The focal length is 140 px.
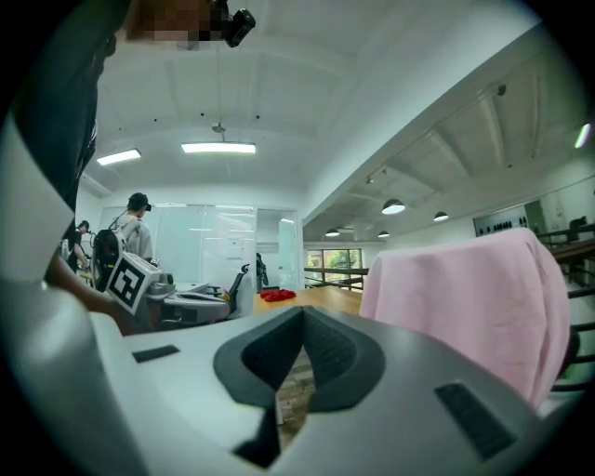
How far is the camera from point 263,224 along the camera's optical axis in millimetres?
3458

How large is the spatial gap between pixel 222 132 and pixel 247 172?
67.78 inches

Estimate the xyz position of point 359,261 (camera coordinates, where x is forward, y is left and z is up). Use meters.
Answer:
(7.503, -3.198, -1.415)

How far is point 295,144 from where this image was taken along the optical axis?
2869 millimetres

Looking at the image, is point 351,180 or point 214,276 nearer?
point 351,180

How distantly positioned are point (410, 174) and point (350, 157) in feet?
12.22

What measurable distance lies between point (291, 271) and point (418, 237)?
21.109 ft

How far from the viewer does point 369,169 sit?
5.163 feet

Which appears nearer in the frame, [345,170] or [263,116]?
[345,170]

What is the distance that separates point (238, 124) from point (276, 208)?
2048mm

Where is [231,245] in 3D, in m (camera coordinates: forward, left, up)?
(2.843, 1.550, -0.202)

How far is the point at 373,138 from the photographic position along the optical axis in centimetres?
129.4

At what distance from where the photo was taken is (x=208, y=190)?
9.496ft

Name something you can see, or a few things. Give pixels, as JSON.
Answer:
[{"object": "pink garment", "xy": [469, 300]}]

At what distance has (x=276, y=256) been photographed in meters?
3.48

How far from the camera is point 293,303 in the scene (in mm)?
1203

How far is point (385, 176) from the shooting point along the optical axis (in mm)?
3963
